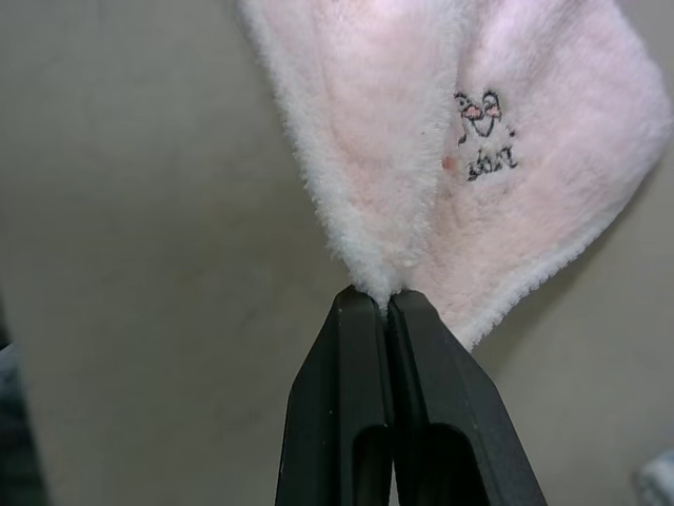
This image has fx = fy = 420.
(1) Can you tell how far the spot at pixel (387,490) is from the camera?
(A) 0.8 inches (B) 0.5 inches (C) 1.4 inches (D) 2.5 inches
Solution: D
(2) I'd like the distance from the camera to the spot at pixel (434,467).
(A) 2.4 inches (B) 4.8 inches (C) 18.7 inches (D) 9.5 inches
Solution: A
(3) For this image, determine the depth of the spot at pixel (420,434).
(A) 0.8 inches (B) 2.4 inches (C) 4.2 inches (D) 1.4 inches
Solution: B
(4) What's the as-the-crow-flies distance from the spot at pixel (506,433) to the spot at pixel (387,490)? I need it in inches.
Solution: 0.8 inches.
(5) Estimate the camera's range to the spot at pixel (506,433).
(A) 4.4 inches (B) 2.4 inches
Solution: B
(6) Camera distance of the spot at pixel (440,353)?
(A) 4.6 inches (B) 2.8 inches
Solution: B
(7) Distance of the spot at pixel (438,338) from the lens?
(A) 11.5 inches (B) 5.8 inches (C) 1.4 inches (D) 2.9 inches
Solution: D
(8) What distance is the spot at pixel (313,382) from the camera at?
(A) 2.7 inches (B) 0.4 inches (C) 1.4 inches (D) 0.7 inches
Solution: A
